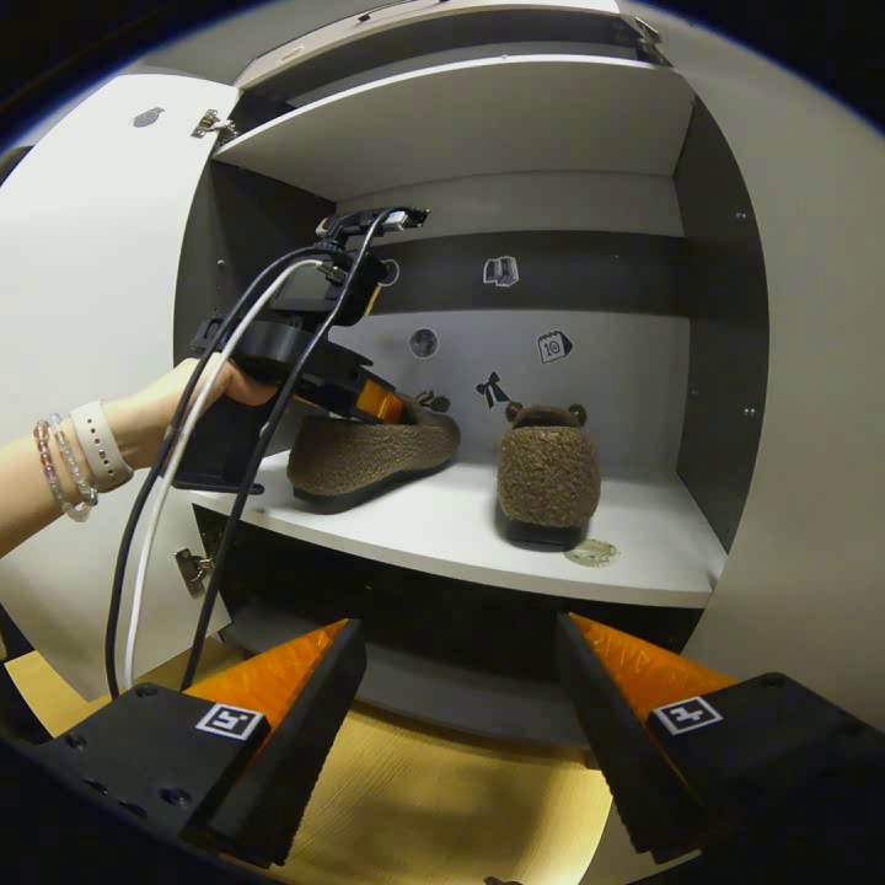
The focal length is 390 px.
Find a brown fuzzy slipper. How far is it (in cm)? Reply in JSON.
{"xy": [547, 468], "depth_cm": 23.6}
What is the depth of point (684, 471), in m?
0.381
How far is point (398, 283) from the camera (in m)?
0.488
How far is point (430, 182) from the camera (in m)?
0.434
